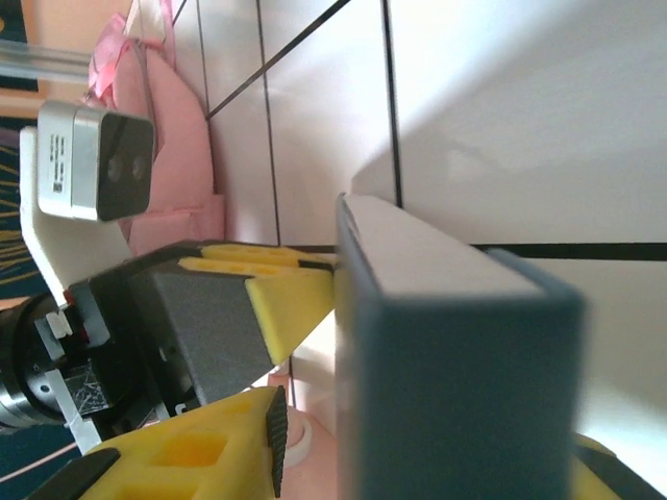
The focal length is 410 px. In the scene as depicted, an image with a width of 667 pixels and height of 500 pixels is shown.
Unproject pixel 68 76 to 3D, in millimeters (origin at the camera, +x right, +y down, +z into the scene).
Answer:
(-458, -308, 705)

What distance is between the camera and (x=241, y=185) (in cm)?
27.0

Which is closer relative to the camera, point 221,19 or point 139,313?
point 139,313

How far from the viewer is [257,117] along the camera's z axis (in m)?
0.238

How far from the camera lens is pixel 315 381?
8.42 inches

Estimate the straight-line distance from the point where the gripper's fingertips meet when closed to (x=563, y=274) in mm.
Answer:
64

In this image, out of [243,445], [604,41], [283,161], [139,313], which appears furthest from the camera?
[283,161]

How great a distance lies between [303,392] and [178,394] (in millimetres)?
81

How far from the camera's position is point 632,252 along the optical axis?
0.089 metres

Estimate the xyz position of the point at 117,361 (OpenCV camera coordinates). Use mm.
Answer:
(-77, 38, 145)

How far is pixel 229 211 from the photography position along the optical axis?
29.2 centimetres

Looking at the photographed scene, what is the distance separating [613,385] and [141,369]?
0.150 m

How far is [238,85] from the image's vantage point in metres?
0.258

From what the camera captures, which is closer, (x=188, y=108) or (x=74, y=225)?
(x=74, y=225)

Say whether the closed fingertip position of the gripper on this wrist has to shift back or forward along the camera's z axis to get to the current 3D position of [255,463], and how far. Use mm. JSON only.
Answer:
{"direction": "back", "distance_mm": 23}

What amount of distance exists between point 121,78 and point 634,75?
1.162 feet

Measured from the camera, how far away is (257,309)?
0.146m

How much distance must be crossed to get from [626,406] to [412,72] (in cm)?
11.3

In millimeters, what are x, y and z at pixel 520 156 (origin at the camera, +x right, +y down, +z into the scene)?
(50, -26, 109)

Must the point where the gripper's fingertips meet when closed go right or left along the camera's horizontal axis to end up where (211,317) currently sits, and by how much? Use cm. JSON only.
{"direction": "left", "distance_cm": 4.6}

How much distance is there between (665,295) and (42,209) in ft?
0.638

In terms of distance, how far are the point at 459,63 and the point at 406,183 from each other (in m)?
0.041

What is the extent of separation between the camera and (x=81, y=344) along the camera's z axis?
0.143 m

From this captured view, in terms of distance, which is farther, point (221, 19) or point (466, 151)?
point (221, 19)

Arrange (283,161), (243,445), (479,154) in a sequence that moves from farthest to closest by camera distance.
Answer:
(283,161)
(479,154)
(243,445)

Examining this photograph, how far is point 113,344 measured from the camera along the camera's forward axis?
0.472 ft

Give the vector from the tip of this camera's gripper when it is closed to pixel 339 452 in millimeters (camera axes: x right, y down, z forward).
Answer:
(1, 57, 96)
